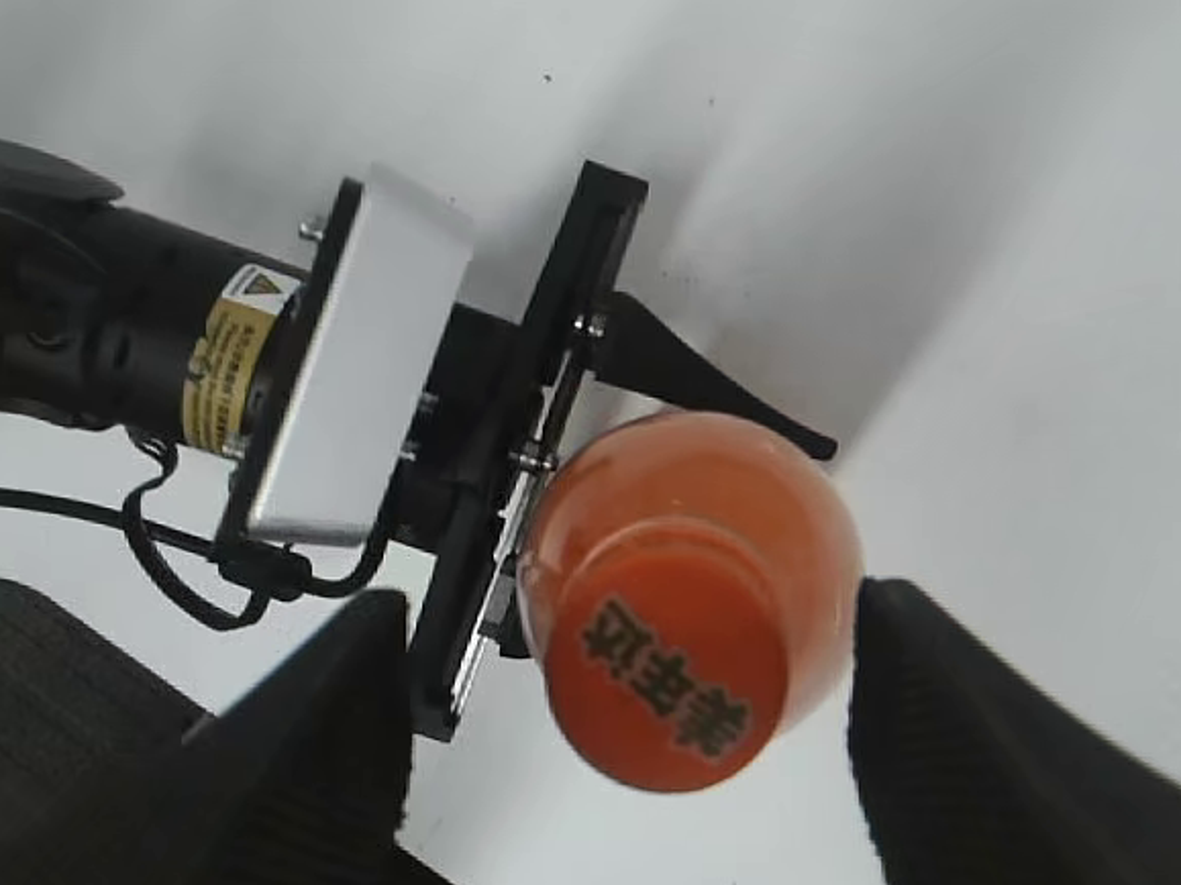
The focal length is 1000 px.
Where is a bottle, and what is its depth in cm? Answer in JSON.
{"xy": [690, 571], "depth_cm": 11.7}
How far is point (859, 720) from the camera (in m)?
0.12
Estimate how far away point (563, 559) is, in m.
0.16
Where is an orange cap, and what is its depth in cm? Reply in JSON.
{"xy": [668, 653], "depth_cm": 11.6}
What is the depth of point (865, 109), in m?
0.34
